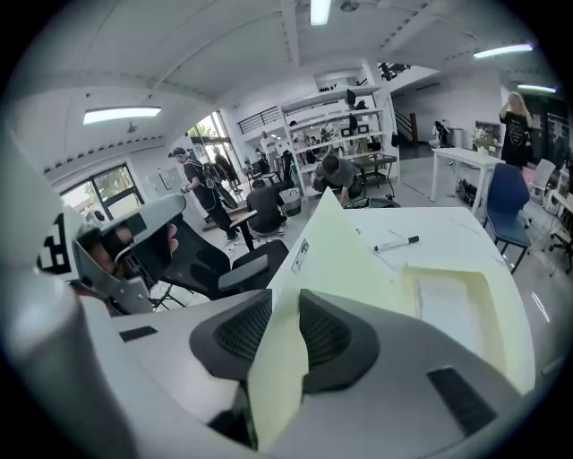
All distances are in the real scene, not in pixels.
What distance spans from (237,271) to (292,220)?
5.934 feet

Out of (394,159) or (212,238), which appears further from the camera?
(212,238)

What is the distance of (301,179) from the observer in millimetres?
2445

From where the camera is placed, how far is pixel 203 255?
82.4 cm

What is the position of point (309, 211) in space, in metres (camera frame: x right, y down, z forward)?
(0.412, -0.246, 2.405)

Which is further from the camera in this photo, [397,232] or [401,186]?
[401,186]

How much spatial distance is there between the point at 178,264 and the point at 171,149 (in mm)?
4291

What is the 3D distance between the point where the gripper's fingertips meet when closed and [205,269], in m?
0.873

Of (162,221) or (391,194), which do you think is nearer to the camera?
(162,221)

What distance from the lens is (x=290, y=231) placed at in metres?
2.042

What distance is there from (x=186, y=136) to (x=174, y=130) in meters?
1.227

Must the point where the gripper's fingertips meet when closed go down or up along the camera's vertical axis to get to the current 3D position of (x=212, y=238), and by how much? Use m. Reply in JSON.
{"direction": "down", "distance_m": 0.252}

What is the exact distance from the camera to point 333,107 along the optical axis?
18.910 feet

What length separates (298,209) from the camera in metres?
2.350

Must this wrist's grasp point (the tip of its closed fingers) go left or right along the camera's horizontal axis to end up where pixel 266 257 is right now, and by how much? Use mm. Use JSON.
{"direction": "left", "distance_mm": 75}

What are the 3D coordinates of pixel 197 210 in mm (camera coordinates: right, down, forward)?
(-2481, -406, 3376)

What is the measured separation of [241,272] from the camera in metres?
0.511

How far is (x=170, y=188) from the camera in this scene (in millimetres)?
2637

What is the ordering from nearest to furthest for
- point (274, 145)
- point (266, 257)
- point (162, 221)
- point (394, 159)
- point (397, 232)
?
point (162, 221) < point (397, 232) < point (266, 257) < point (394, 159) < point (274, 145)

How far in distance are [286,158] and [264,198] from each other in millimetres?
1264

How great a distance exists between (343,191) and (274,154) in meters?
3.852

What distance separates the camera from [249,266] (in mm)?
525

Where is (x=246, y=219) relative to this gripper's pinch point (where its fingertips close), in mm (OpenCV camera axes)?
(-284, -94, 860)

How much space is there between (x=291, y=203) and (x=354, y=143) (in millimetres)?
2110

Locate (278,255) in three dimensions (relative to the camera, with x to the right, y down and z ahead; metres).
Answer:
(-0.053, 0.214, 0.944)

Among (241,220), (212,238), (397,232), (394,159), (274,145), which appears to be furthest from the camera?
(274,145)

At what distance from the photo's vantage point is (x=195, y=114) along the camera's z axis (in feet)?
7.423
